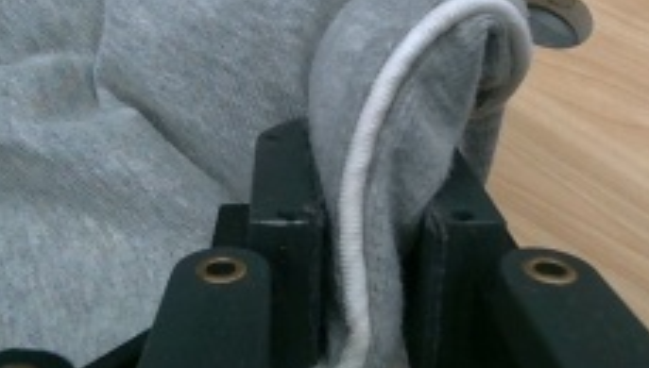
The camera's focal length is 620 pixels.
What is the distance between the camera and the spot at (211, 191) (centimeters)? 13.1
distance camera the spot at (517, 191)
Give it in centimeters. 27.7
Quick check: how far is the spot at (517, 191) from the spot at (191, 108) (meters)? 0.189
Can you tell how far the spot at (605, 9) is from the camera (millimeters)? 337
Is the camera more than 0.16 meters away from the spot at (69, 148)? No
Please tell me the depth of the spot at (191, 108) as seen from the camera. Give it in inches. 5.0
